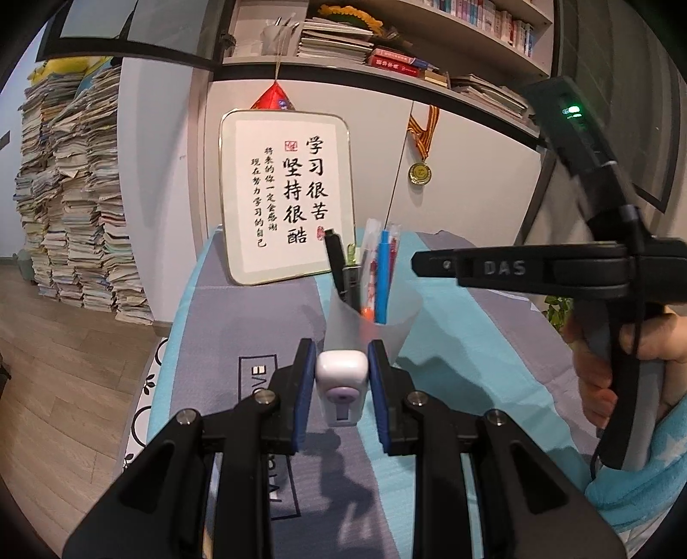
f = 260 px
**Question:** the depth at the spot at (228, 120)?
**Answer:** 277 millimetres.

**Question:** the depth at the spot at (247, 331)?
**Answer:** 275 millimetres.

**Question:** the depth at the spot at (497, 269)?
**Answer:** 91 millimetres.

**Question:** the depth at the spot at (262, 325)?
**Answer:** 286 millimetres.

